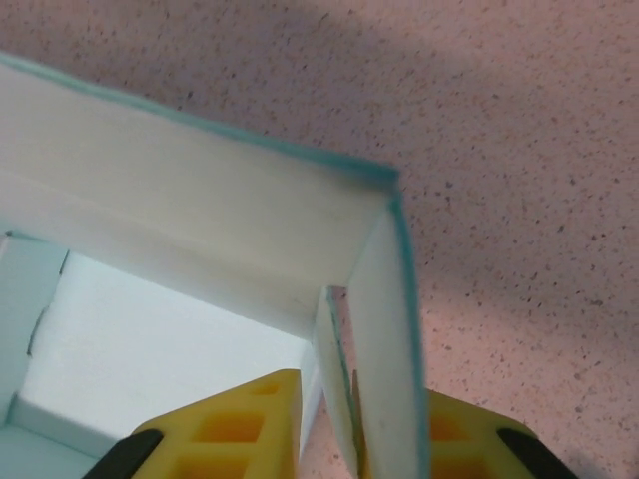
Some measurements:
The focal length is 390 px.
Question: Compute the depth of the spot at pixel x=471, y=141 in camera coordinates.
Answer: 9.6 inches from the camera.

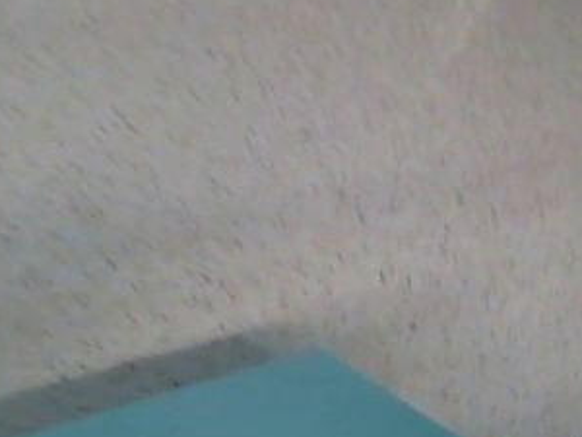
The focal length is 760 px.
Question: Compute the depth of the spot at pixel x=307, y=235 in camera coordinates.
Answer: 15.9 inches from the camera.

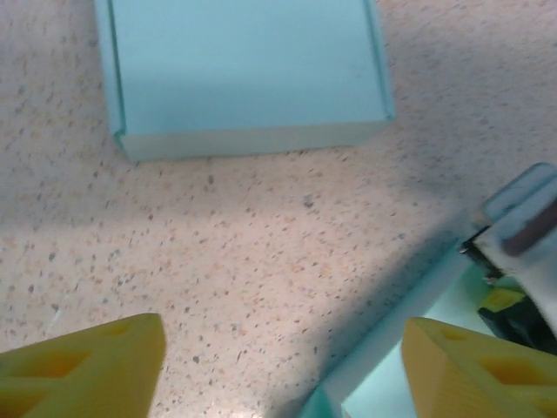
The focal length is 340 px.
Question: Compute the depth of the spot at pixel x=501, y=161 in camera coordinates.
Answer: 10.6 inches from the camera.

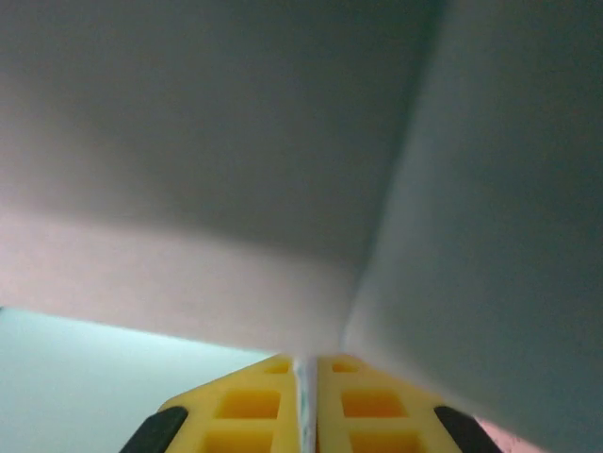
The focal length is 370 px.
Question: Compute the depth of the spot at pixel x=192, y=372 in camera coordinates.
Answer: 6.3 inches from the camera.

